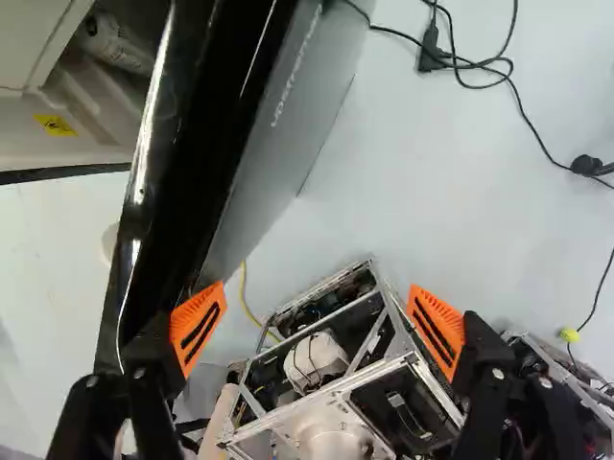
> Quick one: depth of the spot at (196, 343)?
Approximately 5.4 inches.
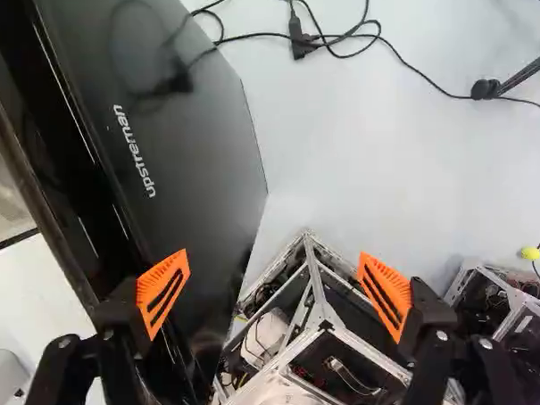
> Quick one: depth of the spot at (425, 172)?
Approximately 34.9 inches.
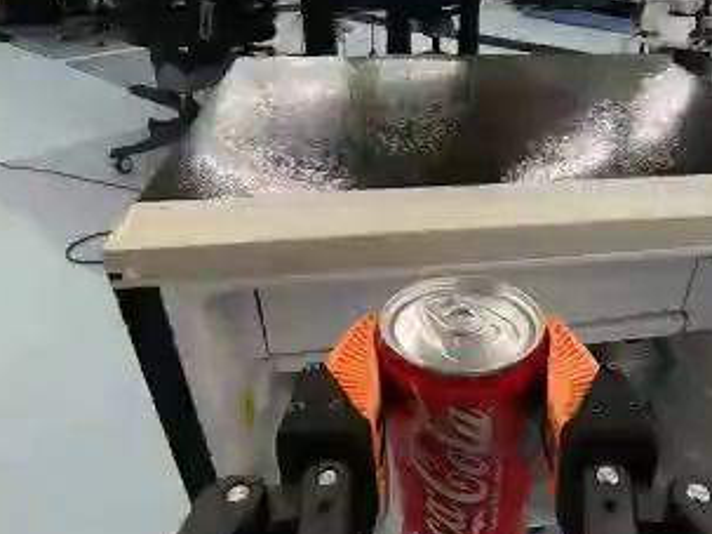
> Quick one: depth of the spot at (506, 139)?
Approximately 15.3 inches.
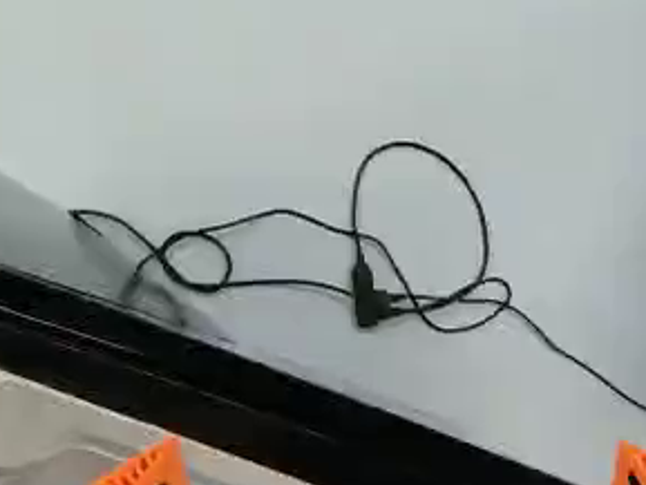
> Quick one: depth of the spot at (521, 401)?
Approximately 38.9 inches.
